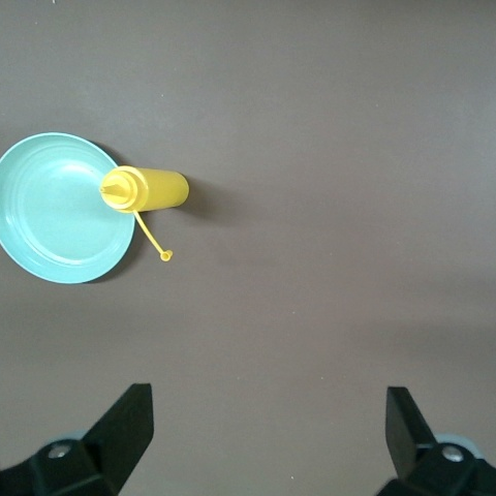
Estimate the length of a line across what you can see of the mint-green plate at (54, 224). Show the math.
Physical size ≈ 19.9 cm
Edges: (34, 135), (82, 281)
Size in pixels = sqrt((82 - 34)^2 + (281 - 135)^2) = 154 px
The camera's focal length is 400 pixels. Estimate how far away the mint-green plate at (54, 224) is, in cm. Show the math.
Distance from the camera = focal length * physical size / size in pixels = 400 * 19.9 / 154 = 51.7 cm
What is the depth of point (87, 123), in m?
0.527
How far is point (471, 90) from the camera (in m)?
0.500
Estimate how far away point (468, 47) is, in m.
0.492
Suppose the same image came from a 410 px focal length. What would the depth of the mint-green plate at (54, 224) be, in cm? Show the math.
Distance from the camera = focal length * physical size / size in pixels = 410 * 19.9 / 154 = 53.0 cm
